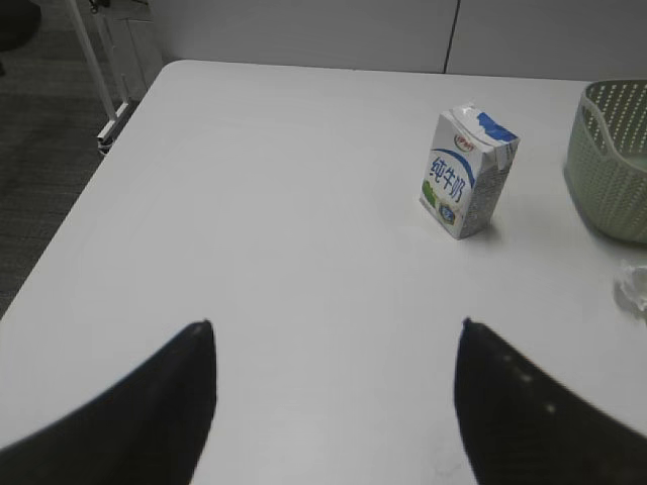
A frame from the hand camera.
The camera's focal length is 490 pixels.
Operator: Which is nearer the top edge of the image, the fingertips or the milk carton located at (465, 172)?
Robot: The milk carton located at (465, 172).
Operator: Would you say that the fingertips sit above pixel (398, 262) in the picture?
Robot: No.
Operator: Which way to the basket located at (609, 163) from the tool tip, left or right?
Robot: Right.
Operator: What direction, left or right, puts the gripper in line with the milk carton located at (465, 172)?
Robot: Right.
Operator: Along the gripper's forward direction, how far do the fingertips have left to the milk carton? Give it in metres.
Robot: About 0.325 metres.
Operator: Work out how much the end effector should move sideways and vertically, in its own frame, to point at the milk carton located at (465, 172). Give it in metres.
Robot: Right by 0.118 metres; down by 0.034 metres.
